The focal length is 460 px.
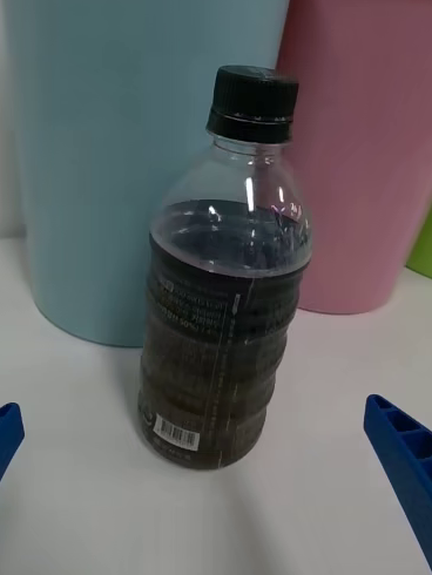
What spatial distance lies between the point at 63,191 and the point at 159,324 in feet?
0.350

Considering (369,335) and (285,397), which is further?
(369,335)

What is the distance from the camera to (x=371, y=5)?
10.03 inches

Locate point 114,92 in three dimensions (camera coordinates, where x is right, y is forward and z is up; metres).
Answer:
(-0.048, 0.215, 0.093)

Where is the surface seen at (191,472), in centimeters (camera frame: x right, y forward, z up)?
(-1.2, 23.1, -9.2)

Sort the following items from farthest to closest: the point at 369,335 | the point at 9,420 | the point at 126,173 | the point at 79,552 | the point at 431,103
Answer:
the point at 369,335, the point at 431,103, the point at 126,173, the point at 79,552, the point at 9,420

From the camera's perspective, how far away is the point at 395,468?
13.1cm

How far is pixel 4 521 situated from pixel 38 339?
12.6 centimetres

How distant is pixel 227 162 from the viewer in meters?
0.169

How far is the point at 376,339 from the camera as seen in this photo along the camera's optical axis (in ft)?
1.150

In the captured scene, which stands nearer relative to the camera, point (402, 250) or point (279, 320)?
point (279, 320)

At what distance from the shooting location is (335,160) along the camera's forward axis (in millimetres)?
305

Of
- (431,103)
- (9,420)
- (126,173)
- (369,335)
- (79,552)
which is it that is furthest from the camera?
(369,335)

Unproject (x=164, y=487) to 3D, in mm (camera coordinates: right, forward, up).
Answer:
(-25, 221, -96)

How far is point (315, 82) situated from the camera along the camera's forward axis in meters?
0.289

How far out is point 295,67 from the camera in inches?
11.55

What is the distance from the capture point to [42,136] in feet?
0.787

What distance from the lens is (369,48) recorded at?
0.267 meters

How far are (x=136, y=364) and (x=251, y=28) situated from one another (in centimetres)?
20.0

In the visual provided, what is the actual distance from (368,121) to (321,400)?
176 millimetres

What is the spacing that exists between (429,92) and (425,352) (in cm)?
17.9

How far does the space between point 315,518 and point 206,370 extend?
92 mm

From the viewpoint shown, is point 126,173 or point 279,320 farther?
point 126,173
